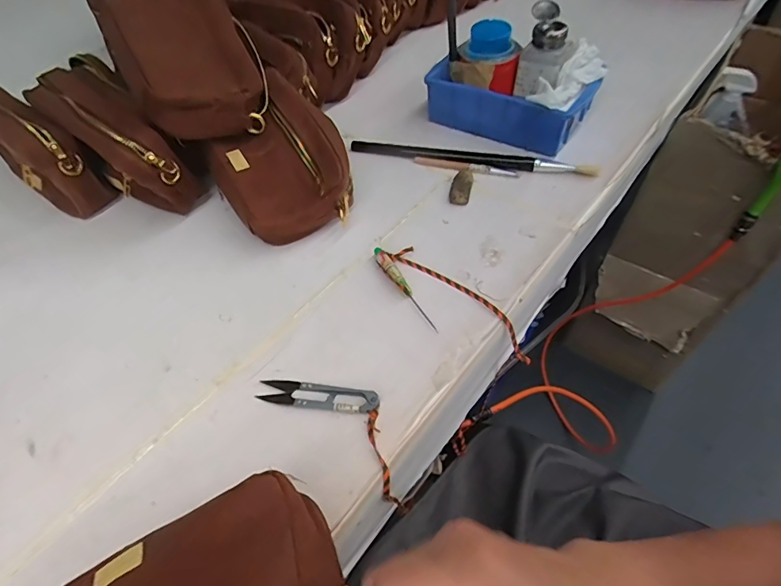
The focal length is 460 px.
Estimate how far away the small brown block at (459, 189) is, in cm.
53.3
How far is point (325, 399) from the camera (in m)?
0.376
